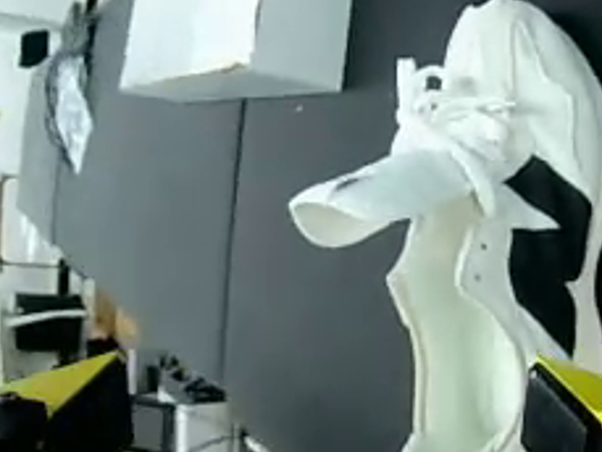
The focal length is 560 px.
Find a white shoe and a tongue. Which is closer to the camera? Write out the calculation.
White shoe: pixel (503, 174), depth ≈ 27.5 cm
Tongue: pixel (345, 208), depth ≈ 24.1 cm
Comparison: 24.1 < 27.5
Closer to the camera: tongue
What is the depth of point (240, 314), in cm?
63.1
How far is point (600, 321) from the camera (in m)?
0.297
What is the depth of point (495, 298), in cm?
25.1
